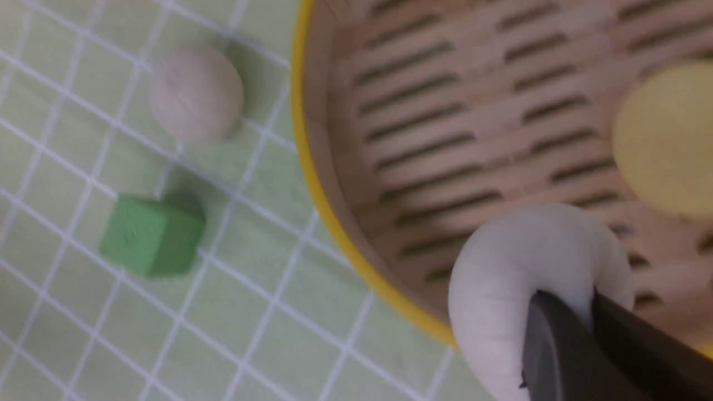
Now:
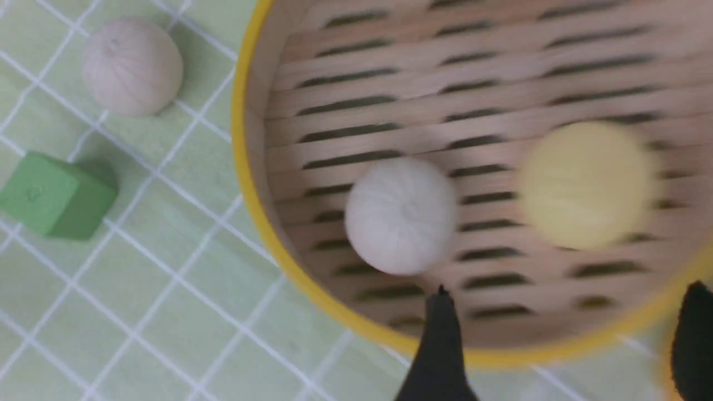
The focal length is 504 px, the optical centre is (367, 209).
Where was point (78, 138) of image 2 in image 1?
[160, 173]
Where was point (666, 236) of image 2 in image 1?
out of view
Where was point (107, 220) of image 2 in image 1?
[200, 250]
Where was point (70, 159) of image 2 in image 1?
[157, 194]
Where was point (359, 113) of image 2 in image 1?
[427, 100]
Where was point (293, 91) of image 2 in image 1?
[350, 89]
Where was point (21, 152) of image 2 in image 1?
[114, 196]
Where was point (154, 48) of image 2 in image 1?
[211, 73]
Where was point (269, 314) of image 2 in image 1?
[368, 323]
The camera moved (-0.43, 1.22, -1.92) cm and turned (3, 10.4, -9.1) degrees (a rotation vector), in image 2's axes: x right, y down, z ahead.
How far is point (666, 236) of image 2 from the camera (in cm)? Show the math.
Same point in image 1: out of view, so can't triangulate
Estimated depth ≈ 23.4 cm
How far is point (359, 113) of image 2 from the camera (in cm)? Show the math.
Same point in image 1: (427, 100)
Lens distortion: small
Corrected for the turn = (427, 100) rotated by (-3, -10.4, 9.1) degrees = (350, 131)
Disparity in y = 131 - 113 = 18 px
Pixels from centre = 131 - 209 = -78 px
Depth = (focal length · move down - pixels from centre · move ahead) / disparity = (504 · 1.22 - (-78) · (-1.92)) / 18 = (614.88 - 149.76) / 18 = 465.12 / 18 = 25.8 cm
